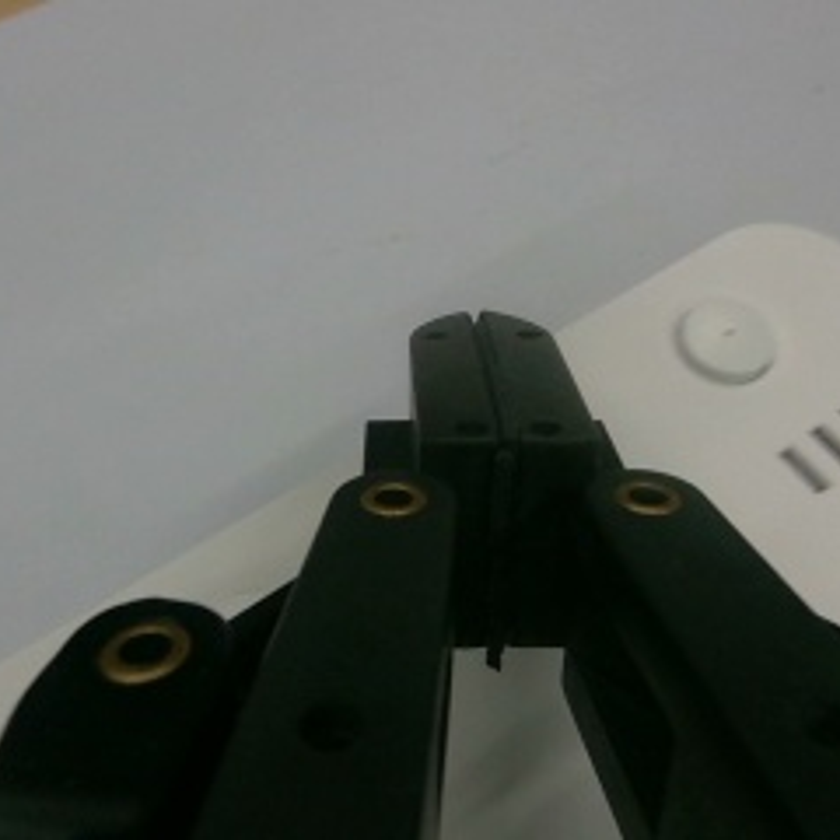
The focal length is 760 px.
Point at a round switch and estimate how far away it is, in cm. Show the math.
Pixel: (726, 337)
Opposite edges: (677, 343), (775, 343)
Apparent size = 775 − 677 = 98 px
Actual size ≈ 1.5 cm
Distance from the camera = focal length × actual size ÷ apparent size = 760 × 1.5 ÷ 98 = 11.6 cm
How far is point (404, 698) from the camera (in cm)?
5.4
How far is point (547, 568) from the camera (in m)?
0.086
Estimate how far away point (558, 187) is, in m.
0.181
